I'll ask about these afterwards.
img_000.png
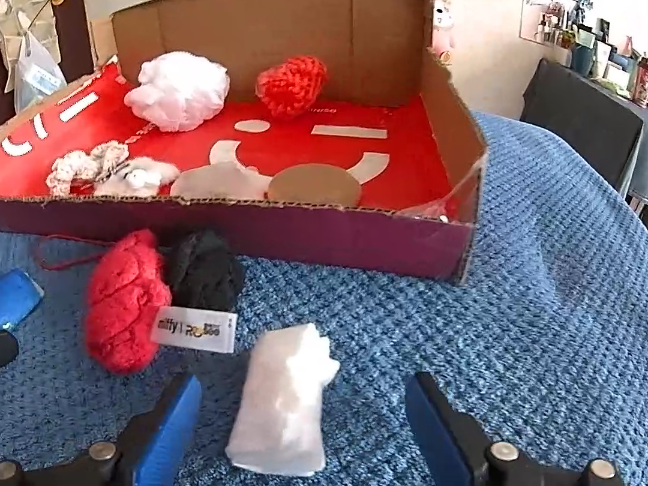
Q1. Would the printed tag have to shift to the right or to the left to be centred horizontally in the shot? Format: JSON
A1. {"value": "right"}

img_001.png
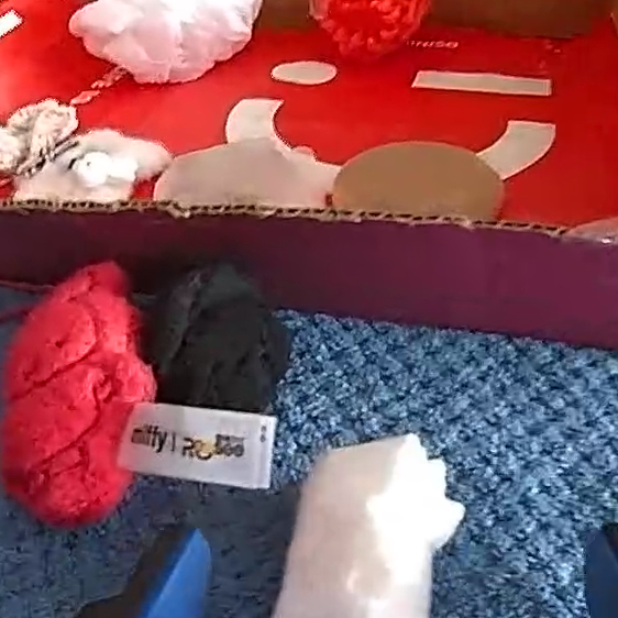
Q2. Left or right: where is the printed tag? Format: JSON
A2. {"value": "left"}

